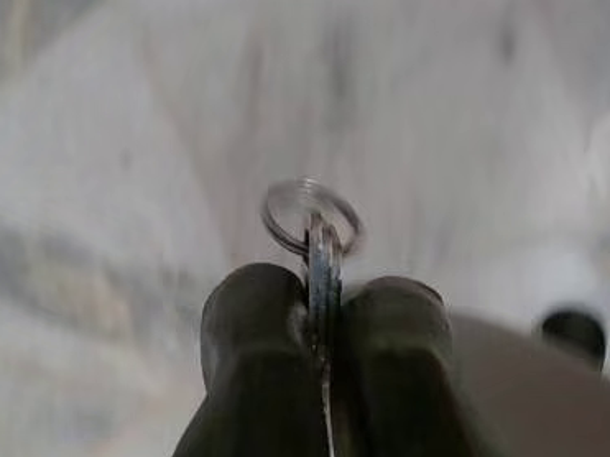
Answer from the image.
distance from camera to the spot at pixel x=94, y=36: 642 mm.
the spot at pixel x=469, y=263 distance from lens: 655 mm.
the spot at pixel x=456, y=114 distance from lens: 665 mm.
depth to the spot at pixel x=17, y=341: 620 mm.
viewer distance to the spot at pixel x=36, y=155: 631 mm.
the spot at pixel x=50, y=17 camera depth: 640 mm.
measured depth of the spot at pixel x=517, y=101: 672 mm.
